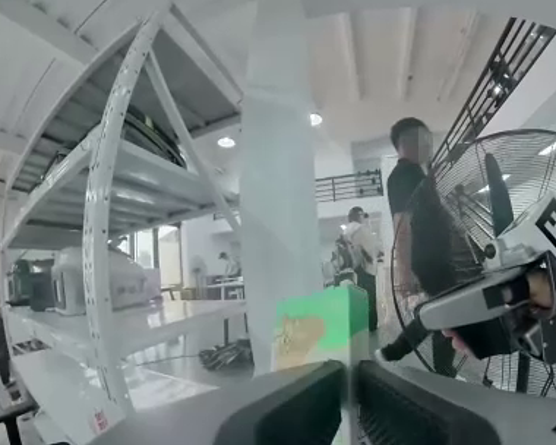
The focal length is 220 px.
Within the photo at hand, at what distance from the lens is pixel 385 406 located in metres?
0.07

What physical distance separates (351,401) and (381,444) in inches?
1.02

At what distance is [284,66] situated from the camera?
86.4cm

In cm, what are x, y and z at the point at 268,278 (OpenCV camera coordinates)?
(-3.5, 18.4, 72.6)

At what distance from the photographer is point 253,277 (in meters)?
0.75

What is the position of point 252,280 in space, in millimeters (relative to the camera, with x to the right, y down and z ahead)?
(-91, 193, 752)

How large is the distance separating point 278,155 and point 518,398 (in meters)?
0.81

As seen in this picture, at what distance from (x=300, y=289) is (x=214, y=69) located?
2.934 feet

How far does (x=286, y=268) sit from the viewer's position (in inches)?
27.77

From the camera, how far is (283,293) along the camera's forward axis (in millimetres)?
697

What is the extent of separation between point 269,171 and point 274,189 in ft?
0.23

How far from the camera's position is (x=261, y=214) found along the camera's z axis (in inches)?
30.53

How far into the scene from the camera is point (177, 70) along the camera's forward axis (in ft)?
2.75

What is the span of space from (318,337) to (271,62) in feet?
3.61

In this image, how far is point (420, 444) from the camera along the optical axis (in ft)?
0.13

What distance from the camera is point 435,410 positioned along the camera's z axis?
4.1cm

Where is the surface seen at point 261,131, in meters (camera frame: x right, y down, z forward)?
(-0.073, -0.344, 0.839)
